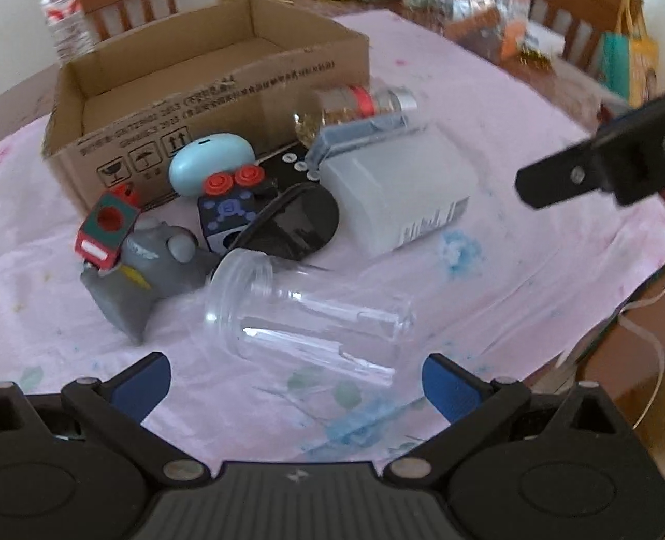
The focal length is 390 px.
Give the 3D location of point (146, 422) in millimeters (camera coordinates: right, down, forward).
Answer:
(-95, 80, 172)

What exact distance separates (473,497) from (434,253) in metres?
0.19

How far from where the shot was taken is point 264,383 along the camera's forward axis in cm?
18.8

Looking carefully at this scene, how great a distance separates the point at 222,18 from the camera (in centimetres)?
39.0

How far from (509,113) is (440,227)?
19.4 centimetres

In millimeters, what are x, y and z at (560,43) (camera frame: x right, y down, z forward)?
(331, -313, 404)

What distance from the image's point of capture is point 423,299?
216 millimetres

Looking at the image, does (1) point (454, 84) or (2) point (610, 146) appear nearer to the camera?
(2) point (610, 146)

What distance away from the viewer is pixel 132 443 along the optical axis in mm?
63

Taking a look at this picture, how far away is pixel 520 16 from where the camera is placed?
371mm

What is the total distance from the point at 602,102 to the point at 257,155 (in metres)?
0.41

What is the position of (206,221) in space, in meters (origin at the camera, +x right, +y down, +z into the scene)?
(-0.074, -0.029, 0.217)

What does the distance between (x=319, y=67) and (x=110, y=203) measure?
0.572 ft

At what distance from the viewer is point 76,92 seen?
0.34 metres

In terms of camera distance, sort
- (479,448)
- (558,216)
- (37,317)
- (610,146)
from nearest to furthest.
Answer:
1. (479,448)
2. (610,146)
3. (37,317)
4. (558,216)

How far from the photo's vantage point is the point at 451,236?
0.24 meters

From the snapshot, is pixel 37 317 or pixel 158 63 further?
pixel 158 63

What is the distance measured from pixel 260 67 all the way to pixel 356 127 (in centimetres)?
8.0

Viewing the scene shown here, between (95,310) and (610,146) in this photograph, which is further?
(95,310)

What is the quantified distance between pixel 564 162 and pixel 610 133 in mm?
28

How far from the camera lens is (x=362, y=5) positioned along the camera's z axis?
546 millimetres

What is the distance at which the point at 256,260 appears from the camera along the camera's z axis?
0.591 ft

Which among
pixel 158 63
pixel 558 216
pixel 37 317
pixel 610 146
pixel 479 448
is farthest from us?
pixel 158 63
